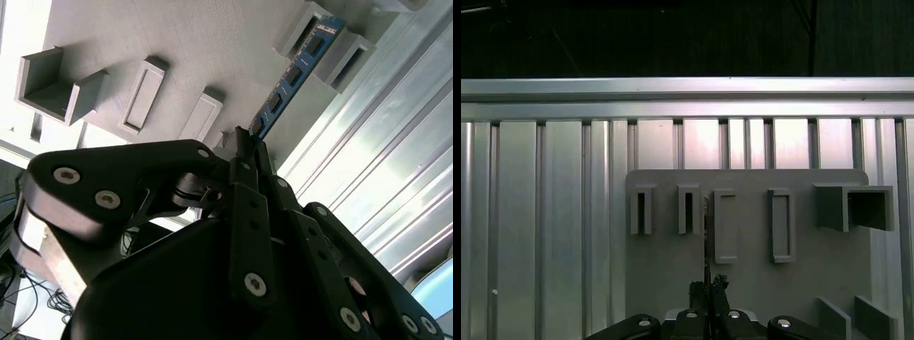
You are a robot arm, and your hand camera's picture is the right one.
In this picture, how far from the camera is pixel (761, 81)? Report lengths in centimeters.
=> 24.4 cm
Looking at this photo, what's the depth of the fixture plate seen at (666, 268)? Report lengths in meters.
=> 0.231 m
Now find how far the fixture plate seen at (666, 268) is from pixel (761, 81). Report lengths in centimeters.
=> 17.9 cm
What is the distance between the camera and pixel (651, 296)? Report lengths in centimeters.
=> 22.9 cm
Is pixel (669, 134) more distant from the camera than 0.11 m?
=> yes
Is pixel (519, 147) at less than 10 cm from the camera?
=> no
